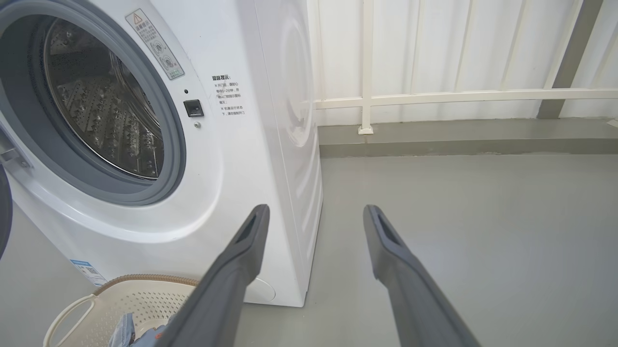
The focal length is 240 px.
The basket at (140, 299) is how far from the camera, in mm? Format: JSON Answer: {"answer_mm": 507}
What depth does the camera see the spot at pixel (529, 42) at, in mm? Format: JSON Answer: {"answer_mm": 851}
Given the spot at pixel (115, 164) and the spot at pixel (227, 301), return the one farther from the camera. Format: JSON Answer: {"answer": "spot at pixel (115, 164)"}
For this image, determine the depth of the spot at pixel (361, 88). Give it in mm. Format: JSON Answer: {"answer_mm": 1037}
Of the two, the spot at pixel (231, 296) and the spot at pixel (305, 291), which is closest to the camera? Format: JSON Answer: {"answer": "spot at pixel (231, 296)"}
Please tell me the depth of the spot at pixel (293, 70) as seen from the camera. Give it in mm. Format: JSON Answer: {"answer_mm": 416}
